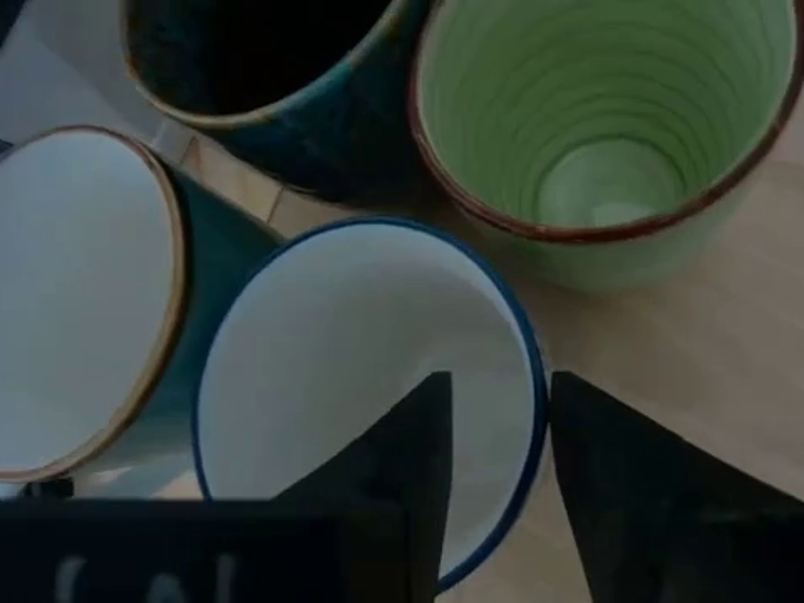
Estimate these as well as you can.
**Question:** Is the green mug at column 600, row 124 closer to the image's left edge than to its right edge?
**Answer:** no

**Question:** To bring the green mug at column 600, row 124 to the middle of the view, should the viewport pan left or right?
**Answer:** right

